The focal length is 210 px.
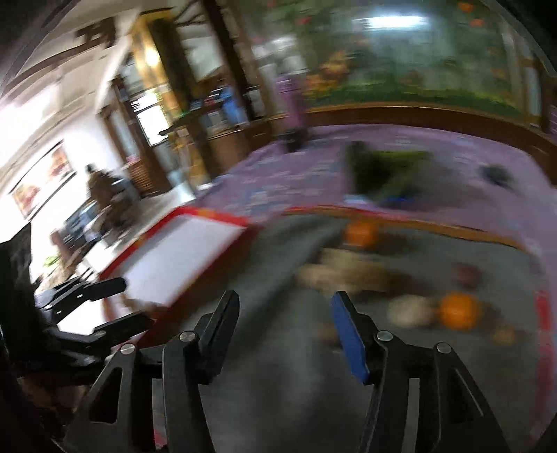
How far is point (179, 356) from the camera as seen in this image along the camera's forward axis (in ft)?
0.197

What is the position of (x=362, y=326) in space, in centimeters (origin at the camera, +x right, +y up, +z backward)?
(3.3, -3.7, -8.1)

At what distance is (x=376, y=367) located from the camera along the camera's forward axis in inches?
2.41

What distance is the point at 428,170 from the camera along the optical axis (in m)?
0.321

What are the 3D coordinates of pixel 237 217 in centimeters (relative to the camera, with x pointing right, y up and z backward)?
(-7.2, 3.4, -32.8)

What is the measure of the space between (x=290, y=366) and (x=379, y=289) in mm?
105

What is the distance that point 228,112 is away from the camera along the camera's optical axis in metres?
1.600

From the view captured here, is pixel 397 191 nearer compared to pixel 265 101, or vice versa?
pixel 397 191

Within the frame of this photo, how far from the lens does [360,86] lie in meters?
1.019

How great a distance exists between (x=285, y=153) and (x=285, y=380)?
560 mm

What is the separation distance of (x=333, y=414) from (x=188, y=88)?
101.04 inches

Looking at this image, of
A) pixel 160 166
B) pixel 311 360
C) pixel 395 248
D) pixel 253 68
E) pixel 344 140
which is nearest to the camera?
pixel 311 360

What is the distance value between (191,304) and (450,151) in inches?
23.14

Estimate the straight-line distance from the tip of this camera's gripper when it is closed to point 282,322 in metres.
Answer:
0.079

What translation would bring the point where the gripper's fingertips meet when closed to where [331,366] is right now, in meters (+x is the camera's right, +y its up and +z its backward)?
(0.037, -0.066, -0.021)

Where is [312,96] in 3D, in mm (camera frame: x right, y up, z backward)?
(193, 962, -1198)

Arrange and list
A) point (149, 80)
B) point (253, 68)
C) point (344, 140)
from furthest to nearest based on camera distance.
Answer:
point (149, 80), point (253, 68), point (344, 140)

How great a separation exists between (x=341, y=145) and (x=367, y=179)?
272 millimetres

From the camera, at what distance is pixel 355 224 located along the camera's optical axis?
0.230 meters

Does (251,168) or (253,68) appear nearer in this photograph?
(251,168)

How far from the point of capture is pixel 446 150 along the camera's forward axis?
361 millimetres

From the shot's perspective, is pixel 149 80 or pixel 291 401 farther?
pixel 149 80

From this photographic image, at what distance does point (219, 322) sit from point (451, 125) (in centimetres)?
138.5

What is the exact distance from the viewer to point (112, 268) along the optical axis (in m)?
0.344

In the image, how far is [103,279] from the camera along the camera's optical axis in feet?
1.069

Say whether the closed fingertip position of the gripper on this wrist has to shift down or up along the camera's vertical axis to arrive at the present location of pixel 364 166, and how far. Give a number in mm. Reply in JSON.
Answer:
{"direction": "up", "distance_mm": 143}

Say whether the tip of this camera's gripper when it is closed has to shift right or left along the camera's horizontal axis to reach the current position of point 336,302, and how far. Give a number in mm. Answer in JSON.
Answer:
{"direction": "right", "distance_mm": 27}
